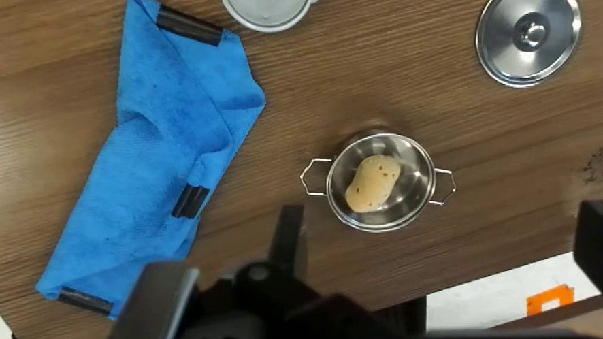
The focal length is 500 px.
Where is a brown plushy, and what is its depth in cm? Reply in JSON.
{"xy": [373, 182], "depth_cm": 46.1}
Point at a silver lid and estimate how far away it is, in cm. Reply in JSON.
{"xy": [529, 30], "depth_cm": 44.3}
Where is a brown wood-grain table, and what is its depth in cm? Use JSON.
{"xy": [502, 139], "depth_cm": 48.7}
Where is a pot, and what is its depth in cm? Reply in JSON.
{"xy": [413, 189], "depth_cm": 48.7}
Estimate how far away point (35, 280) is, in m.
0.48
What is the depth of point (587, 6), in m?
0.44
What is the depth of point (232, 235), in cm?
49.1
